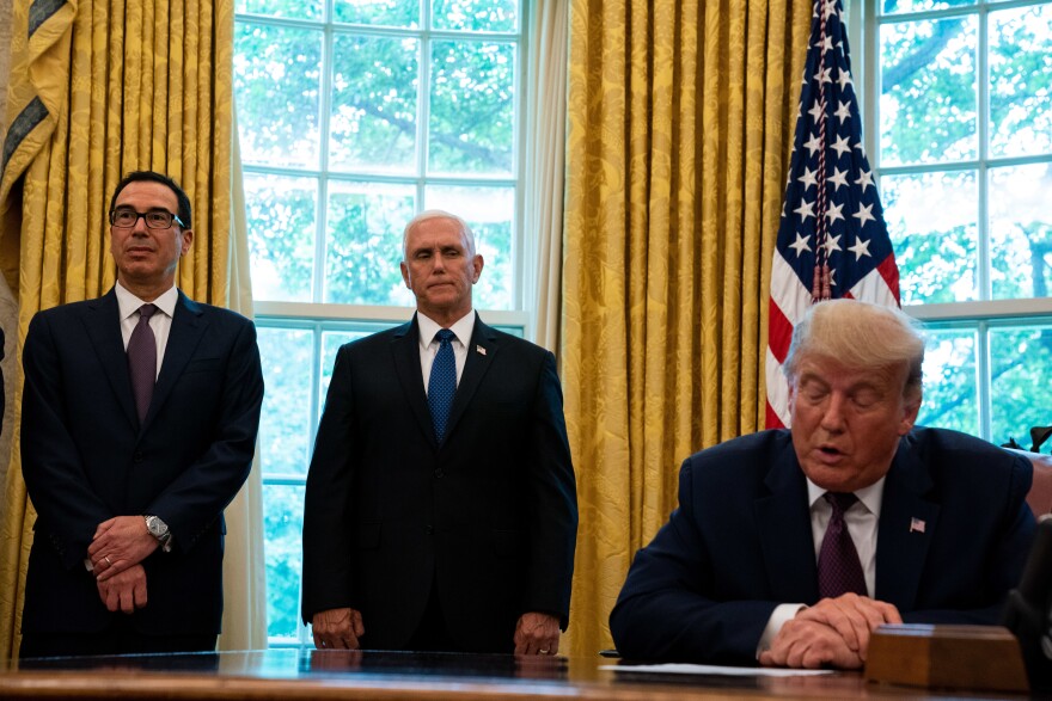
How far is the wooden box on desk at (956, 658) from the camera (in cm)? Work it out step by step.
Edge pixels: (866, 655), (1023, 661)
Real span ≈ 16.6 cm
Apparent span = √((1023 − 866)² + (661 − 655)²) = 157 px
Focal length ≈ 1290 px
Depth = focal length × real span / apparent span = 1290 × 16.6 / 157 = 136.4 cm
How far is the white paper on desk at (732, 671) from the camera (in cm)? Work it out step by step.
Edge pixels: (600, 667), (834, 673)
Real span ≈ 29.3 cm
Apparent span = √((834 − 600)² + (673 − 667)²) = 234 px
Depth = focal length × real span / apparent span = 1290 × 29.3 / 234 = 161.5 cm
